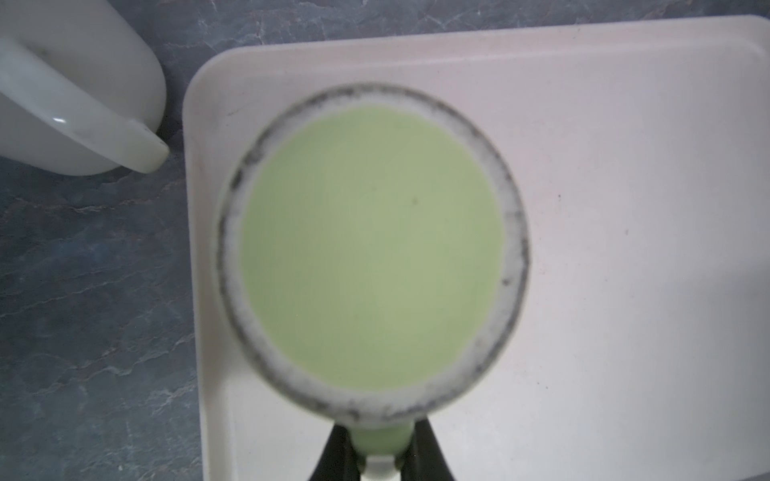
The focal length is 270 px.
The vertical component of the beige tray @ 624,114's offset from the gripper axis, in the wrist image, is 3 in up.
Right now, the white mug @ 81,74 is 6 in from the gripper tips.
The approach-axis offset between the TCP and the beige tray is 5 in.
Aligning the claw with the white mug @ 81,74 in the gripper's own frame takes 5 in left and 4 in up.
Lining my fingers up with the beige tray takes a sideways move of 6 in right.
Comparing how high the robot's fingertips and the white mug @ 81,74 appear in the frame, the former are lower.
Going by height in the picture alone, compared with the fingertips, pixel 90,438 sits lower.
